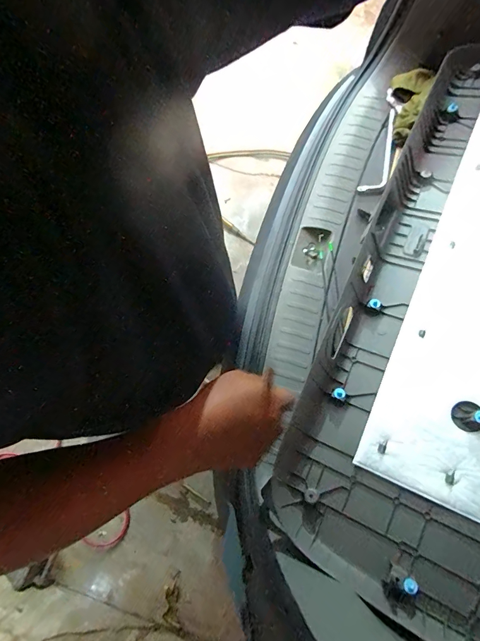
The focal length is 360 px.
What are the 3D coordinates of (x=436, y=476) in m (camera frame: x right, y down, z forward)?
(0.307, 0.244, 0.564)

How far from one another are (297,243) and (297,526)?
0.64 m

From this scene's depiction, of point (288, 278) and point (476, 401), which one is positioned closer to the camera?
point (476, 401)

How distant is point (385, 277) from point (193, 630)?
1253 millimetres

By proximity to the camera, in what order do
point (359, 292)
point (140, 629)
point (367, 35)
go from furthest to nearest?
point (367, 35) → point (140, 629) → point (359, 292)

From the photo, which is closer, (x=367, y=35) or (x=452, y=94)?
(x=452, y=94)

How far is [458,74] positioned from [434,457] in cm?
89.8

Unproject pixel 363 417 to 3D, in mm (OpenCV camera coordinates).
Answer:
(213, 167, 621)

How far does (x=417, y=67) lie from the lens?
0.93 meters

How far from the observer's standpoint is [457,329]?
63.2 centimetres

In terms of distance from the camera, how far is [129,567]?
4.082 feet

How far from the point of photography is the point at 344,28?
173.9cm

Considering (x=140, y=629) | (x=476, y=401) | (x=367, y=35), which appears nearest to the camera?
(x=476, y=401)

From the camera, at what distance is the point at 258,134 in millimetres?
1976

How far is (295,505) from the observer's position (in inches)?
23.23

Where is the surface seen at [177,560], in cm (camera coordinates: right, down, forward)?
(-21.7, 82.6, 124.2)

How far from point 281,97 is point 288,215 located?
134.1 centimetres

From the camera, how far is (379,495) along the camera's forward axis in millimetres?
576

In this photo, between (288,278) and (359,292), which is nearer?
(359,292)

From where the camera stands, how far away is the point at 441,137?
832 millimetres

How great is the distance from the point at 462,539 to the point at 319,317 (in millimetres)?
488

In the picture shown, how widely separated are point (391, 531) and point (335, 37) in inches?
83.13

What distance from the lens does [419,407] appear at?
60.4cm
